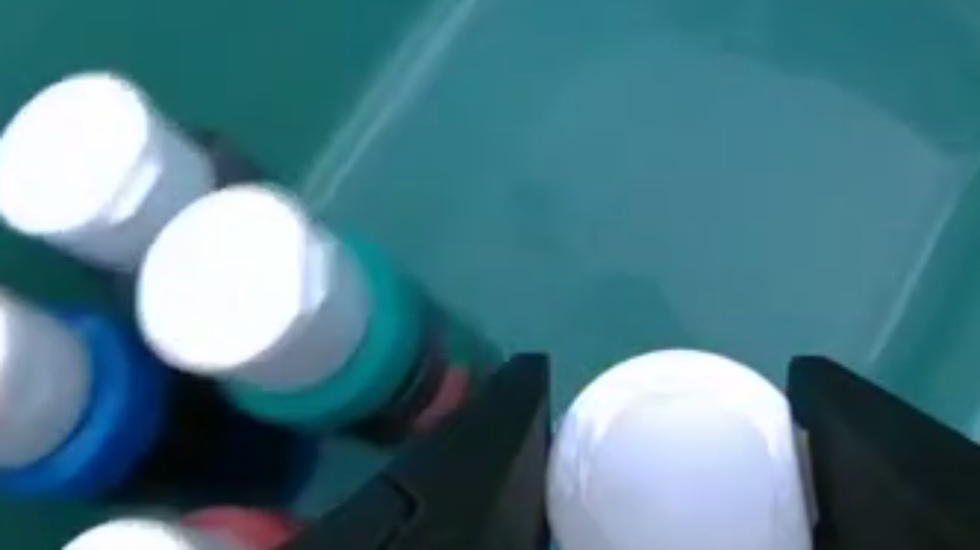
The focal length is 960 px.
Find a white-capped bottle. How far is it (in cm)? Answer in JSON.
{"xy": [666, 504], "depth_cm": 8.8}
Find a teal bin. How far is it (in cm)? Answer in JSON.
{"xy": [819, 54], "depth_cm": 24.0}
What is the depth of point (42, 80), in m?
0.178
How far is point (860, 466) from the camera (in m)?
0.081
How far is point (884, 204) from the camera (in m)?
0.225
